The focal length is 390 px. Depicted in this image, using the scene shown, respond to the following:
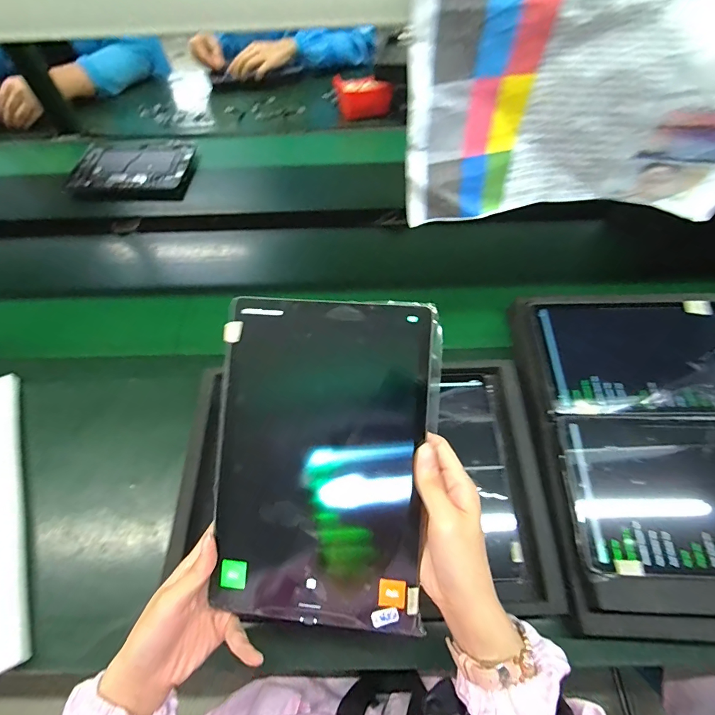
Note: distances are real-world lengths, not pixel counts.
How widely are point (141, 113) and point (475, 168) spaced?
1.039 m

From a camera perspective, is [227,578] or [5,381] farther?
[5,381]

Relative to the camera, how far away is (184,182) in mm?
866

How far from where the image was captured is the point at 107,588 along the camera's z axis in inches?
17.47

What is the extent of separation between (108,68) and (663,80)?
1.277 metres

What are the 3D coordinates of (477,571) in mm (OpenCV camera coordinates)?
(83, 148, 272)

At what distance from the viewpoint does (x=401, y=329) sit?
319 millimetres

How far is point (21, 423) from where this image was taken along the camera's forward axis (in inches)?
20.74

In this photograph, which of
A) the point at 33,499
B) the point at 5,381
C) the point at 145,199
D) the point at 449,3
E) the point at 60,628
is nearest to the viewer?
the point at 449,3

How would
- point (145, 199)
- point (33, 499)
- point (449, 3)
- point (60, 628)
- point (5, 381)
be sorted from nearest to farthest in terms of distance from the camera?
1. point (449, 3)
2. point (60, 628)
3. point (33, 499)
4. point (5, 381)
5. point (145, 199)

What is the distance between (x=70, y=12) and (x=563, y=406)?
0.586 metres

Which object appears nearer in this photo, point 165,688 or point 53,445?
point 165,688

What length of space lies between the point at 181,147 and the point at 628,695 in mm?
1506

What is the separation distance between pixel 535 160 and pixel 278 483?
36.6cm

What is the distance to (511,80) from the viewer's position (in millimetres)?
305

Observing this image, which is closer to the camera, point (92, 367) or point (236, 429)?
point (236, 429)

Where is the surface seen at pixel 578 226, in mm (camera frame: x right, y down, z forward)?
(456, -271, 816)

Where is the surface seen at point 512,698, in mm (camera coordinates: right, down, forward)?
(103, 227, 263)

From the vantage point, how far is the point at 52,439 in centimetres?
52.4

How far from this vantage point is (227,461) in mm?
322

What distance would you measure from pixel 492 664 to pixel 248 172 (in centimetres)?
92.9

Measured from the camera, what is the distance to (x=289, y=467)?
31.6cm

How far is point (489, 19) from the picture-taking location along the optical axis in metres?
0.267
